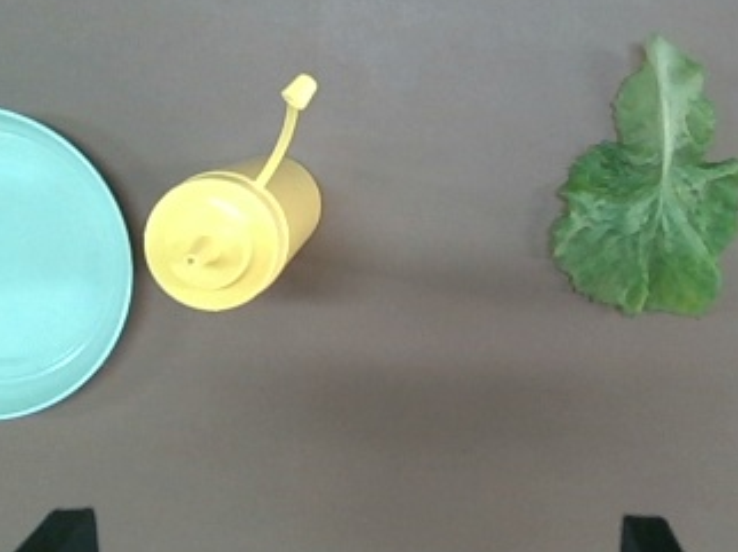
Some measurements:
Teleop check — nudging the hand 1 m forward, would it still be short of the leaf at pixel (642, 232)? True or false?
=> False.
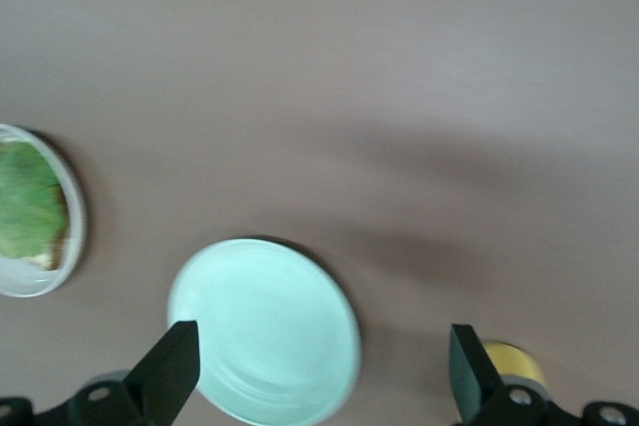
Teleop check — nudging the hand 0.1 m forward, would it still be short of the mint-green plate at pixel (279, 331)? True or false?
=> True.
